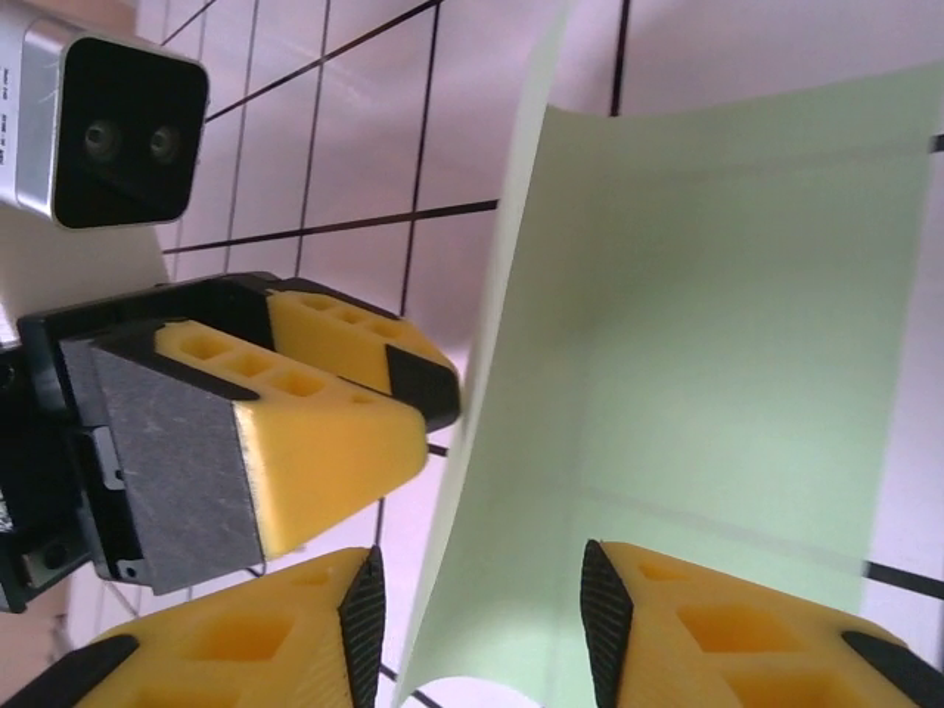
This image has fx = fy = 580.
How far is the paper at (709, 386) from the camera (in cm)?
17.6
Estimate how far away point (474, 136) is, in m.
0.240
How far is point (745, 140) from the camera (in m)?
0.163
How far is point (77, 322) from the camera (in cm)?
13.4
